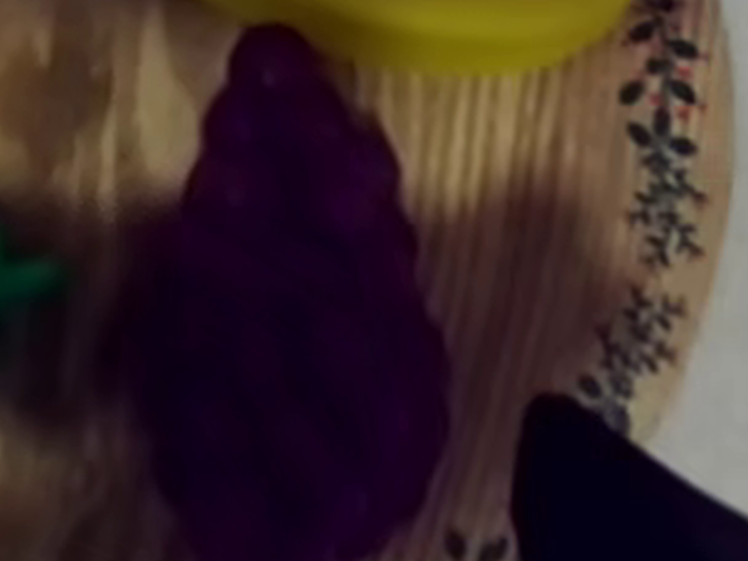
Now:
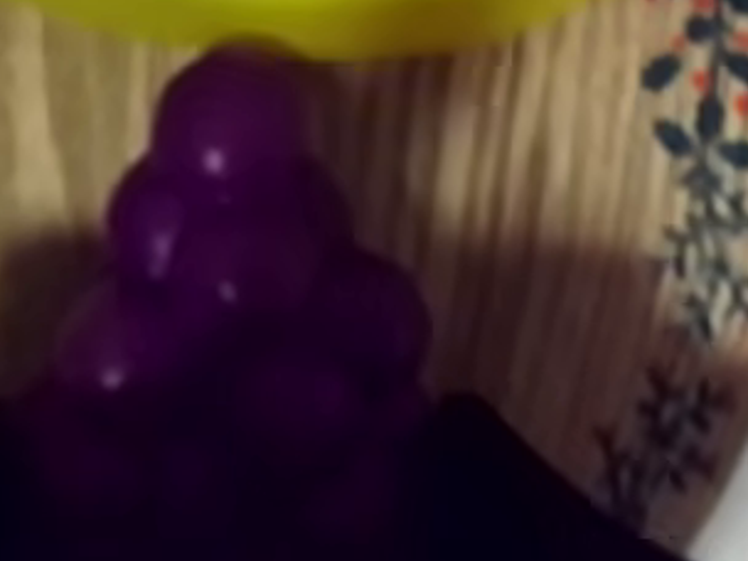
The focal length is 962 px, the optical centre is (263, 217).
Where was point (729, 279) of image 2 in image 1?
[677, 226]
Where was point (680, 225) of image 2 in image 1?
[645, 190]
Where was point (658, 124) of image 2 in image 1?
[630, 125]
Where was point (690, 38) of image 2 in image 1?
[648, 71]
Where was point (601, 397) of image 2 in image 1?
[598, 302]
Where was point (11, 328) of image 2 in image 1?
hidden
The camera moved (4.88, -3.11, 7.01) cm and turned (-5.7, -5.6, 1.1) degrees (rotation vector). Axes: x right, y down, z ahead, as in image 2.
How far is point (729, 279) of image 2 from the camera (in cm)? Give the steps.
Match in image 1: (677, 226)
Lens distortion: too large to triangulate
Depth by eye ≈ 13.6 cm
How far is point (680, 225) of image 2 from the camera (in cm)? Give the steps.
Match in image 1: (645, 190)
Lens distortion: too large to triangulate
Depth by eye ≈ 13.7 cm
